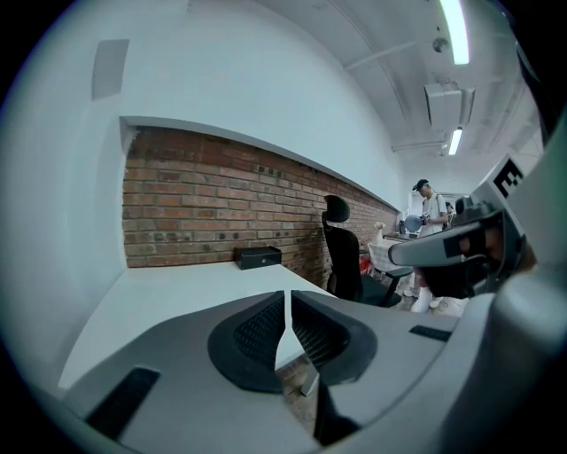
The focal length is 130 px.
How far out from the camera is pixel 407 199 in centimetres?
374.6

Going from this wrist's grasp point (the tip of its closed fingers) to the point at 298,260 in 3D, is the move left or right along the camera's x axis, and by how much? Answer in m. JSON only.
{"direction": "right", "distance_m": 0.097}

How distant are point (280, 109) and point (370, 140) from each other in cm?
162.0

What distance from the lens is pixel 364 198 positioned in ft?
5.79

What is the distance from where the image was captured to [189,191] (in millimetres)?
570

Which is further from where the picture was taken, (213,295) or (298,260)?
(298,260)

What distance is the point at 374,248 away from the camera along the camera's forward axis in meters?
1.51

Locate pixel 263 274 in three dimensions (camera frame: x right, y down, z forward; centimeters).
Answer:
(-10.4, 23.2, 61.8)

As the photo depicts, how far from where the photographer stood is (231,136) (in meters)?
0.57

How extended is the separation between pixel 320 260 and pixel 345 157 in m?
1.01

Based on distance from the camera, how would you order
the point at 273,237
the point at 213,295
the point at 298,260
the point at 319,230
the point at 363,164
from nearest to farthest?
the point at 213,295 → the point at 273,237 → the point at 298,260 → the point at 319,230 → the point at 363,164

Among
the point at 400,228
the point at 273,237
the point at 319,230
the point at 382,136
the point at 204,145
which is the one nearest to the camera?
the point at 204,145

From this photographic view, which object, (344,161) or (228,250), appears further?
(344,161)

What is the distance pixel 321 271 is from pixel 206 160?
130.1 cm

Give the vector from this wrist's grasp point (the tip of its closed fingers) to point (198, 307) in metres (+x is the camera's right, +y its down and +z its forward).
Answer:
(-0.279, 0.199, 0.227)

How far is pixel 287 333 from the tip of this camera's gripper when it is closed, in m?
0.29

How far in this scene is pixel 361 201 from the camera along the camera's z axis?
170.6 centimetres

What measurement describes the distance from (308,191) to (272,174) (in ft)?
1.15

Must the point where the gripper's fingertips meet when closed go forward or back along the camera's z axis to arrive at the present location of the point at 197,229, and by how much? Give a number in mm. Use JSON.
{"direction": "forward", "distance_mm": 503}

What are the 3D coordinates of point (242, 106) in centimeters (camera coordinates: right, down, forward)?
(-21.5, -60.1, 52.3)

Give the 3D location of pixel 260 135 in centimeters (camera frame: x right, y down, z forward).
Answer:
(-12.6, -47.4, 61.1)

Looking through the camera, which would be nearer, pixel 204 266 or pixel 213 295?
pixel 213 295

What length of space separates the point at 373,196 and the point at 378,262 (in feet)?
3.30

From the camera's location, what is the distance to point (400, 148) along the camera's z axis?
2.40 metres

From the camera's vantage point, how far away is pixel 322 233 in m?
1.21

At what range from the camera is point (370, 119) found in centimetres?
155.9

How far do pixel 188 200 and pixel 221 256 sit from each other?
1.142ft
